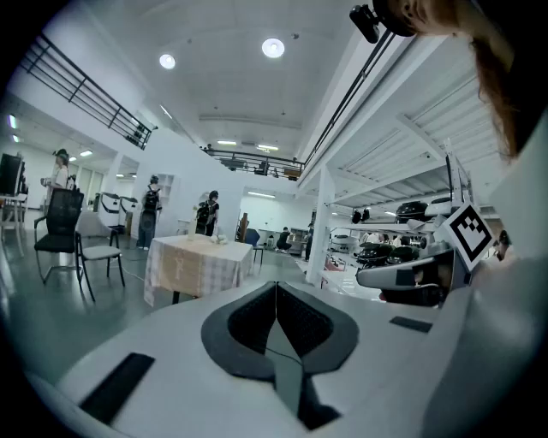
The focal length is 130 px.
Distance of the surface at (x=352, y=143) relative to the surface at (x=309, y=280)?
2.40m
Can you see whether the surface at (x=293, y=177) or the surface at (x=186, y=151) is farther from the camera?
the surface at (x=293, y=177)
Please report the distance between the lens and the surface at (x=193, y=121).
5.27m
Depth estimate for the surface at (x=309, y=280), please.
2.22m
For this image, determine the depth of the surface at (x=197, y=164).
3.15m
Give me the depth of the surface at (x=352, y=143).
1.59m
How far is the surface at (x=306, y=183) from me, looking through this camera?
3.72m
